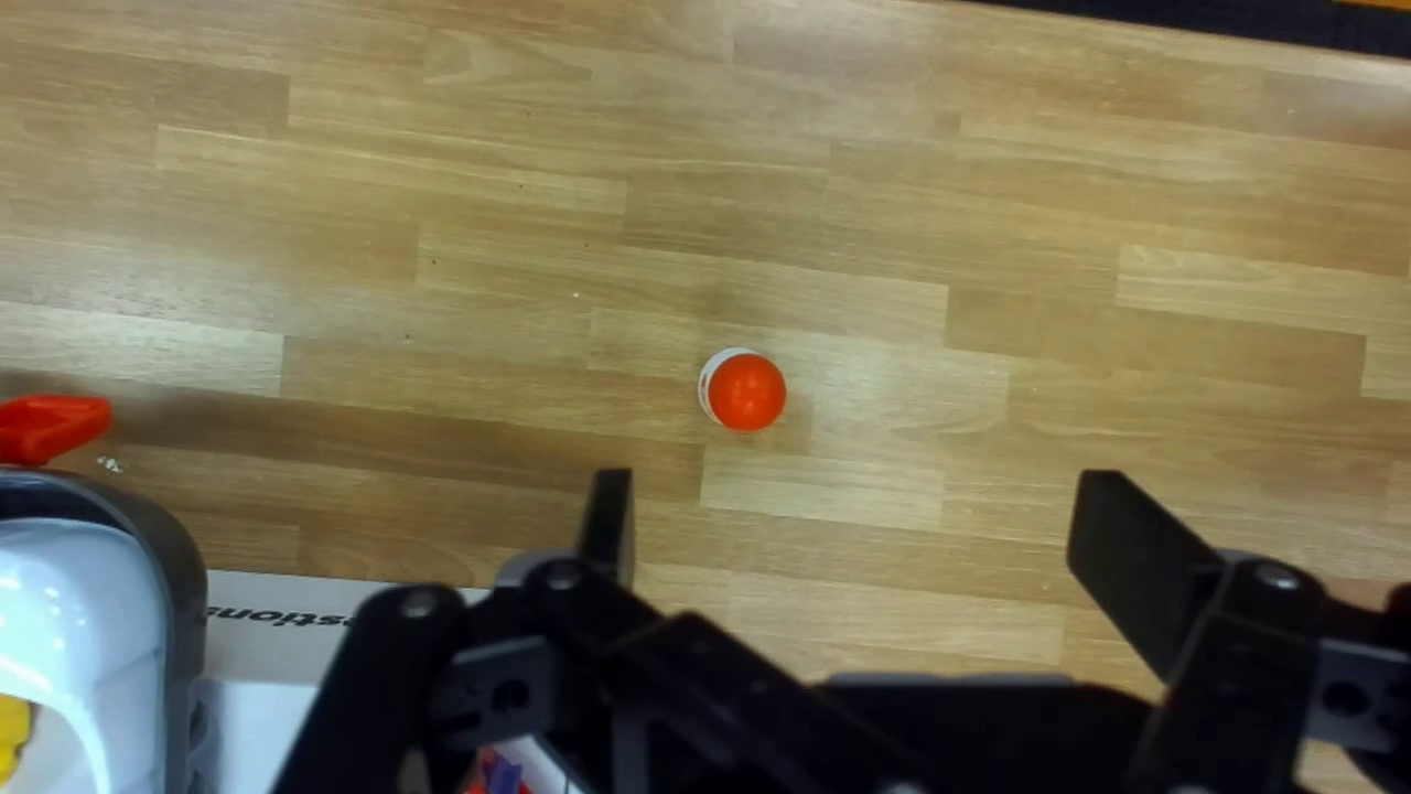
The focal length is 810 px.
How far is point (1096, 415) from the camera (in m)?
0.358
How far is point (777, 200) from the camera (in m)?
0.346
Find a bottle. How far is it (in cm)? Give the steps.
Position in the image: (745, 390)
Opposite edges: (729, 429), (755, 352)
Size in pixels = √((755 − 729)² + (429 − 352)²) = 81 px
Actual size ≈ 3.0 cm
Distance from the camera = focal length × actual size ÷ size in pixels = 810 × 3.0 ÷ 81 = 30.0 cm
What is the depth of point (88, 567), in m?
0.198
